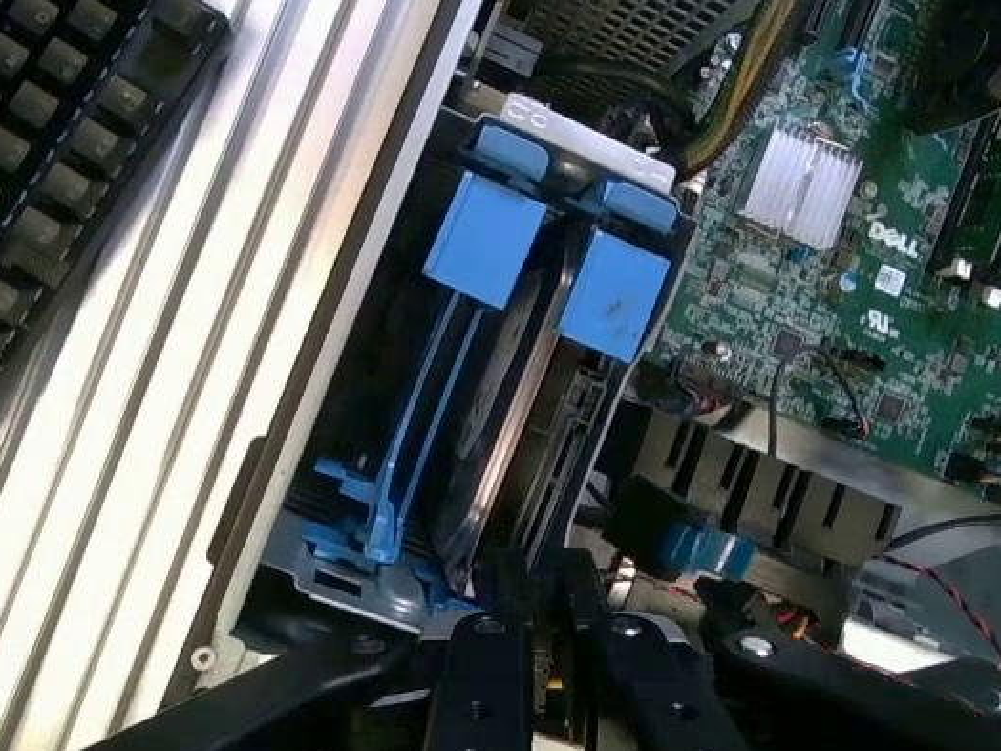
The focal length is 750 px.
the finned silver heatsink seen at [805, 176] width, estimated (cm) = 4
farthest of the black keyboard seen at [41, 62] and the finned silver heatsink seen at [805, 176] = finned silver heatsink
